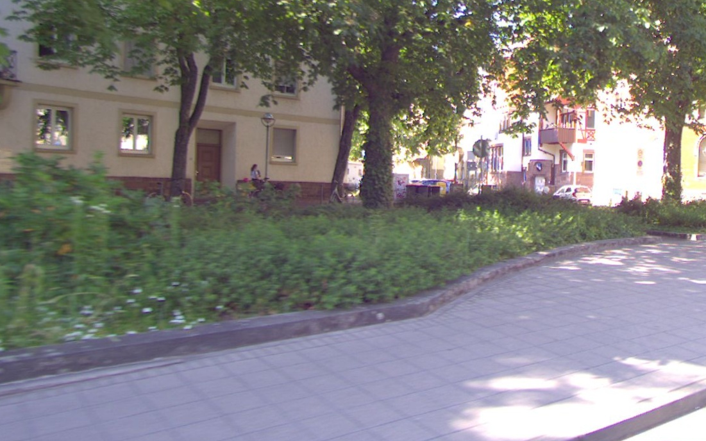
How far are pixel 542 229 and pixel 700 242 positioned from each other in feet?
18.3

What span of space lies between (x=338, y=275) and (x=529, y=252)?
4.77 meters

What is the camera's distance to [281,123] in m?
30.4

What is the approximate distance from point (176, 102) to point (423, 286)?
22.9 meters

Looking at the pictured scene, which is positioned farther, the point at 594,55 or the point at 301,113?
the point at 301,113

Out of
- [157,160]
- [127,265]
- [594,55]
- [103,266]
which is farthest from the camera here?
[157,160]

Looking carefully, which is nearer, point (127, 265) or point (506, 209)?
point (127, 265)

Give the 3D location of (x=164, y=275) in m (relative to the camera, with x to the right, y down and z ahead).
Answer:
(-1.55, 0.44, 5.62)

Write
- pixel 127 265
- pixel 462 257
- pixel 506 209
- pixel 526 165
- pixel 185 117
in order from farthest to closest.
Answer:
1. pixel 526 165
2. pixel 185 117
3. pixel 506 209
4. pixel 462 257
5. pixel 127 265

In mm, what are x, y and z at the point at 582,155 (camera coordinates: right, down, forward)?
(20646, -5594, 54891)

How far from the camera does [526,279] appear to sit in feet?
26.4

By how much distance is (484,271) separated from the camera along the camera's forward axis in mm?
7867

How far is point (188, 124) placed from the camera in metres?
24.0

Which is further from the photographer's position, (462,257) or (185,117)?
(185,117)

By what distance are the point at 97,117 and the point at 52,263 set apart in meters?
21.1

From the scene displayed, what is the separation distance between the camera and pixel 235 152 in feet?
96.0

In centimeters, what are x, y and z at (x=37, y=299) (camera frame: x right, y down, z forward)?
(-261, 63, 579)

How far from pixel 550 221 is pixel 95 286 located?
8.26 metres

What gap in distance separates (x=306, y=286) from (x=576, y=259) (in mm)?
5636

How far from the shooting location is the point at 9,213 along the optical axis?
614 centimetres

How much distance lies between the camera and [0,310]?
5.19 meters

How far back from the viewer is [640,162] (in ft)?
116

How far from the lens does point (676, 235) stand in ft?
49.6
